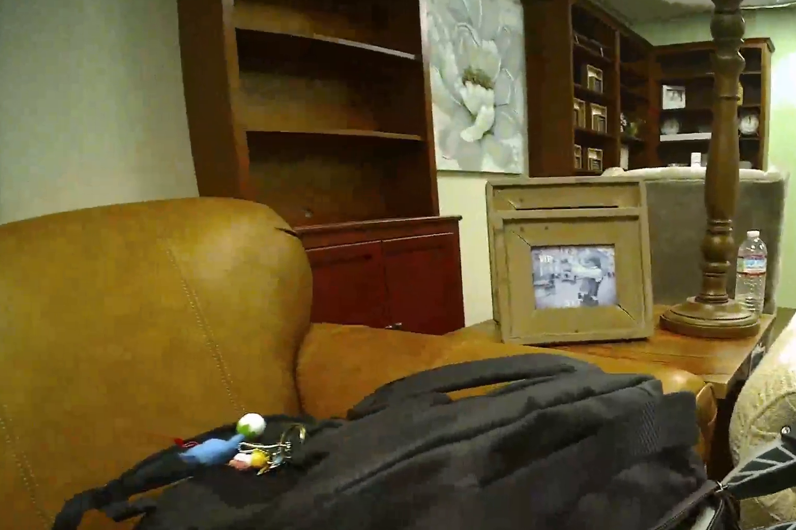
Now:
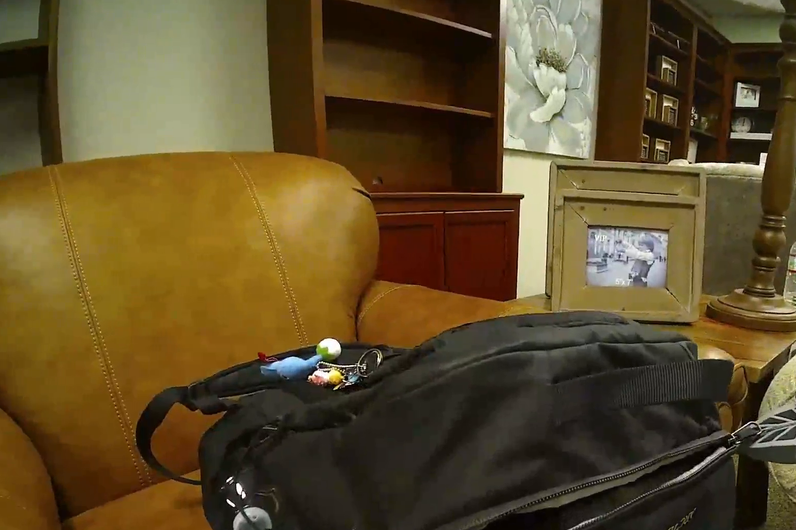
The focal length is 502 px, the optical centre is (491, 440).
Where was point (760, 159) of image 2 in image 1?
[691, 159]
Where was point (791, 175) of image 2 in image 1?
[734, 175]
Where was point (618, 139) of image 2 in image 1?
[550, 151]
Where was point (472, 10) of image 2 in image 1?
[393, 32]
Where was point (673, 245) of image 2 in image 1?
[620, 259]
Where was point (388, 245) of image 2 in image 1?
[322, 284]
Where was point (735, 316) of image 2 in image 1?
[690, 326]
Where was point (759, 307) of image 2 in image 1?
[714, 315]
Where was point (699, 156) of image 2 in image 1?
[632, 162]
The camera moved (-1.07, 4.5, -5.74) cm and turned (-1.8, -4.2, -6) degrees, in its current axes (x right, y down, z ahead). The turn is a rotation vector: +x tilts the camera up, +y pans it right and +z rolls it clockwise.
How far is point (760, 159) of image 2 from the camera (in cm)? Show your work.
Match in image 1: (691, 159)
Lens distortion: too large to triangulate
Estimated depth ~ 371.6 cm
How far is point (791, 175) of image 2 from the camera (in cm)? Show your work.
Match in image 1: (734, 175)
Lens distortion: too large to triangulate
Estimated depth ~ 91.1 cm
